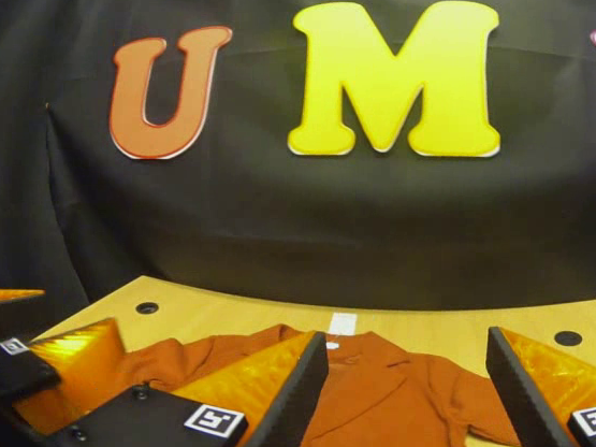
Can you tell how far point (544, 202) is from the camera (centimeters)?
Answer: roughly 47.0 centimeters
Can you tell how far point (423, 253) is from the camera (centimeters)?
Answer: roughly 57.5 centimeters
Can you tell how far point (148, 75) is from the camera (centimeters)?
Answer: roughly 61.8 centimeters
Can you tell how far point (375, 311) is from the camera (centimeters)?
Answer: roughly 66.1 centimeters
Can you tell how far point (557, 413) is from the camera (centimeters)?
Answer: roughly 6.1 centimeters
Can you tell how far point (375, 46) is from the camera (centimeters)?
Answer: roughly 48.1 centimeters
